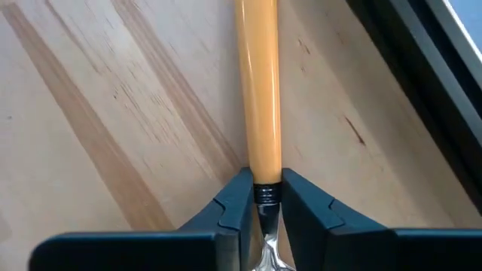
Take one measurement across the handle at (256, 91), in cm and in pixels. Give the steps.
Real size ≈ 1.4 cm
Endpoints: (243, 92), (278, 91)
Size in the image = √((278 - 243)² + (92 - 91)²) = 35 px
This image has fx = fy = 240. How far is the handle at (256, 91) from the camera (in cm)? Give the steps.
Distance = focal length × real size / size in the image = 240 × 1.4 / 35 = 9.6 cm
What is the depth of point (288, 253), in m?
0.102
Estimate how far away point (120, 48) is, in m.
0.100
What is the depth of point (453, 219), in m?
0.104
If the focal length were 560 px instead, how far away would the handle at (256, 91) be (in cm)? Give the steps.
Distance = focal length × real size / size in the image = 560 × 1.4 / 35 = 22.4 cm
